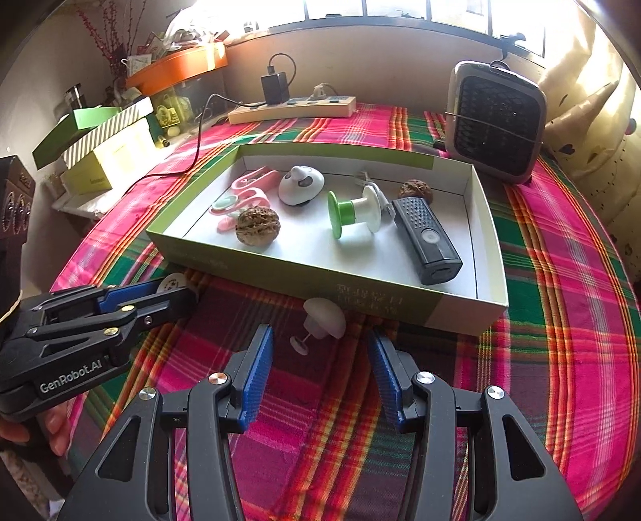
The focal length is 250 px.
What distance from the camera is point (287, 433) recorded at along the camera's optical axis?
3.97 inches

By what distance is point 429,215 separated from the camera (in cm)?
15.1

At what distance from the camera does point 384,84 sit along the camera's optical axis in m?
0.419

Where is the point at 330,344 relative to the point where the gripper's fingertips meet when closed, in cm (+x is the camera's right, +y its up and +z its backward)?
(0.5, -0.5, -0.1)

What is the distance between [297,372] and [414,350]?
6.4 cm

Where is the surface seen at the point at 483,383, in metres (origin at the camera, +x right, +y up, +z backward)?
(0.091, -0.063, -0.103)

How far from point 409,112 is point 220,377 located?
0.512 metres

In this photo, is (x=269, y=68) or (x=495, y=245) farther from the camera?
(x=269, y=68)

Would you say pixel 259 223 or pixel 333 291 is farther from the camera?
pixel 259 223

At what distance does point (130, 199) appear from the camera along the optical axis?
0.282m

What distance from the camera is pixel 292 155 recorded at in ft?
0.753

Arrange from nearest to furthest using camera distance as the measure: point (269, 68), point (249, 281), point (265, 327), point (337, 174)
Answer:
point (265, 327), point (249, 281), point (337, 174), point (269, 68)

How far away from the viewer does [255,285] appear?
0.153 m

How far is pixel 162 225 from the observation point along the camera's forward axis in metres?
0.167

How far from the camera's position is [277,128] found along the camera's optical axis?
362 mm

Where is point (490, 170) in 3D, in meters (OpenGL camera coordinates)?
(0.194, 0.111, -0.213)

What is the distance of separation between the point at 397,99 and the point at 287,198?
443mm

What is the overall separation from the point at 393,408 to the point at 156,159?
547 millimetres

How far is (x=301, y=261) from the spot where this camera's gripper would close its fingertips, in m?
0.058

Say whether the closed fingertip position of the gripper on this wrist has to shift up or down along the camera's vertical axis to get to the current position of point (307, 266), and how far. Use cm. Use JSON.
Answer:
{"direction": "up", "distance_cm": 3.8}

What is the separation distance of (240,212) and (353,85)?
0.476 metres

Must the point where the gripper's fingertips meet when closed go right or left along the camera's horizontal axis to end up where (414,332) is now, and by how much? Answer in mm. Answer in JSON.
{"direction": "right", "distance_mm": 53}

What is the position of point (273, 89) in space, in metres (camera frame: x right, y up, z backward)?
(-0.087, 0.342, -0.374)

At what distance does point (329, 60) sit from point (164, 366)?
62.3cm

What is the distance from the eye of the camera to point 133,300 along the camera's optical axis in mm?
108

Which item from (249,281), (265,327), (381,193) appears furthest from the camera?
(381,193)
